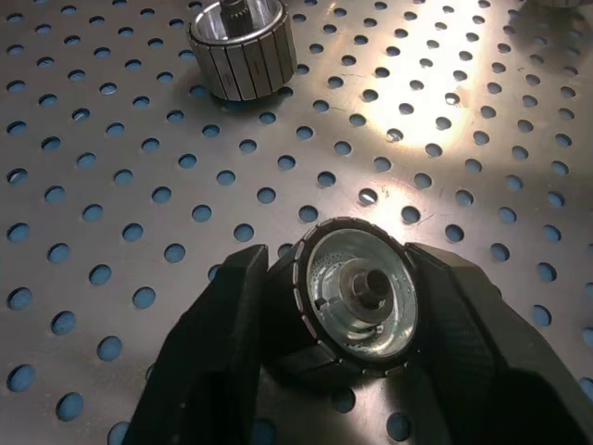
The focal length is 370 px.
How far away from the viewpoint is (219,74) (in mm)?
138

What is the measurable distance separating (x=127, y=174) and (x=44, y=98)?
0.196 feet

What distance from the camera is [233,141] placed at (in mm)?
143

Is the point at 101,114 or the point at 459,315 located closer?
the point at 459,315

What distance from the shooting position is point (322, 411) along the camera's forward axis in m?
0.098

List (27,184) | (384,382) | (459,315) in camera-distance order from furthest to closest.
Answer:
1. (27,184)
2. (384,382)
3. (459,315)

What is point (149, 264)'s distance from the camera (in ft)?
0.385

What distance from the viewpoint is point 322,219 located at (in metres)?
0.128

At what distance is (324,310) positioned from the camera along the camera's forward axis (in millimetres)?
86

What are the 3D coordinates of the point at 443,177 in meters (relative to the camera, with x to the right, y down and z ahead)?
(0.055, -0.017, 0.139)

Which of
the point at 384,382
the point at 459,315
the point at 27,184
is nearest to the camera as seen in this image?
the point at 459,315

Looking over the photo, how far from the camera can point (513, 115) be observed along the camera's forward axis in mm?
157

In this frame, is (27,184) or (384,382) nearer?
(384,382)

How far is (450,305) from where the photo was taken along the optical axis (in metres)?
0.081

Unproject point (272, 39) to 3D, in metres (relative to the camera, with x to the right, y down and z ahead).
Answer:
(-0.010, -0.067, 0.131)

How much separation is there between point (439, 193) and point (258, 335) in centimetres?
8.6

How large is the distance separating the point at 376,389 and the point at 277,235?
0.056 metres

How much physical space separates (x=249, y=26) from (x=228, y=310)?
10.9cm

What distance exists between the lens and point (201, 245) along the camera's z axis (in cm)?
12.1

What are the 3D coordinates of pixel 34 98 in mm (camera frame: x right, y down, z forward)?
(-112, -52, 150)

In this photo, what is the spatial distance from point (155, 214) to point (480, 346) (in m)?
0.106

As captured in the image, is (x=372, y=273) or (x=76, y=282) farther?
(x=76, y=282)

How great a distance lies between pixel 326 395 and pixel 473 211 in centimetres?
8.3
